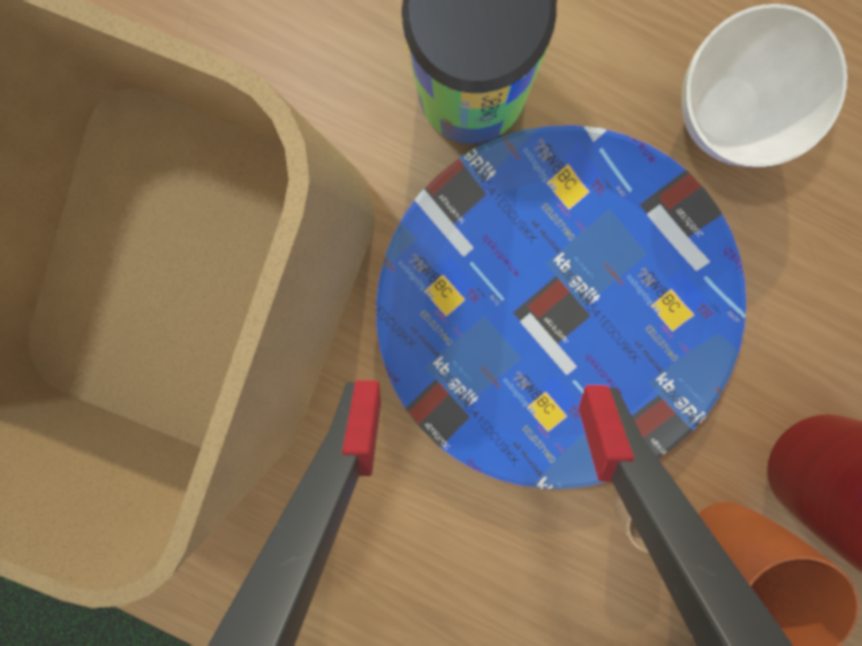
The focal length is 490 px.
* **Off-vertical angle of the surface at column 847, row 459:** 2°
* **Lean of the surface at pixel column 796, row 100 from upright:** 35°
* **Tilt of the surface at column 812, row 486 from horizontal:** 88°
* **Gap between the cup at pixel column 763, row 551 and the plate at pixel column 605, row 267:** 2.3 inches
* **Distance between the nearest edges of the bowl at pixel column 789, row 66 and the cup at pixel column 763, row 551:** 9.0 inches
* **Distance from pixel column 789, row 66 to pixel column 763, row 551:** 11.8 inches
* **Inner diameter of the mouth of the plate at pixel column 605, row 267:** 9.6 inches
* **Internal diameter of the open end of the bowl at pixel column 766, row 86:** 3.4 inches
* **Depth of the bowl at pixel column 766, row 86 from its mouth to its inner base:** 1.6 inches
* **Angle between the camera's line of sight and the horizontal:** 82°
